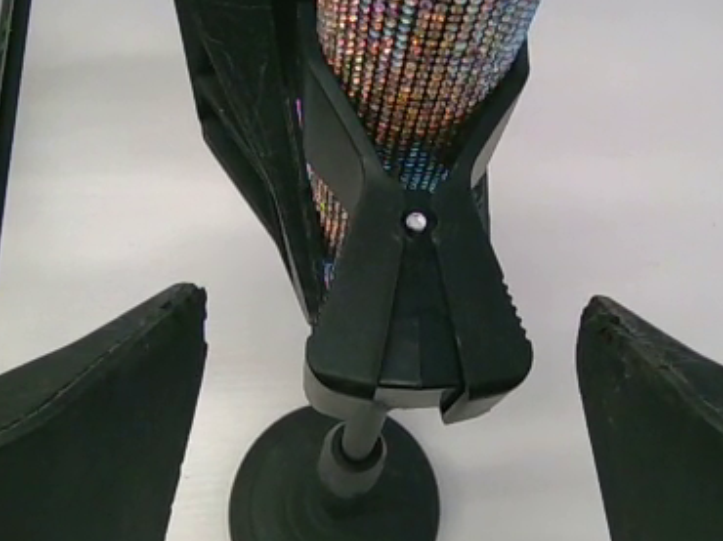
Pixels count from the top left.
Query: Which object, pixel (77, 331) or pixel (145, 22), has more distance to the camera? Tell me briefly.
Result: Pixel (145, 22) is more distant.
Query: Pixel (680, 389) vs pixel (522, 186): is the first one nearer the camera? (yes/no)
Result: Yes
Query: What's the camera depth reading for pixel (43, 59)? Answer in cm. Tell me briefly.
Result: Somewhere near 52.3 centimetres.
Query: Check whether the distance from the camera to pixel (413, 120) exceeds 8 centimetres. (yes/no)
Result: Yes
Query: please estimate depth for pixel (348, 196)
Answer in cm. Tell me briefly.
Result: Around 15.6 centimetres.
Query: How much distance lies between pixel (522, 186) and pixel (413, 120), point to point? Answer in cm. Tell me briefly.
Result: Close to 38.5 centimetres.
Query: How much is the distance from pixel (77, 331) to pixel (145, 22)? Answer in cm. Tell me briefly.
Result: I'd say 23.3 centimetres.
